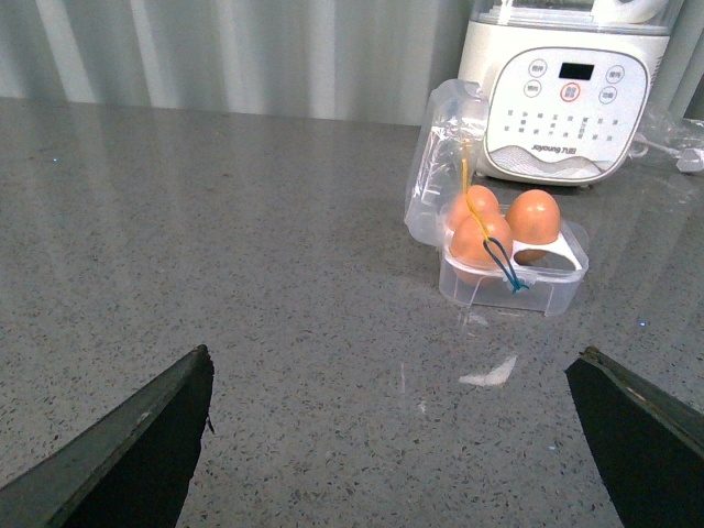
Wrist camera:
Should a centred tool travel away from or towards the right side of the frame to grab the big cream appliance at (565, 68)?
towards
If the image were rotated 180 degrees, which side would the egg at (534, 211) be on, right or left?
left
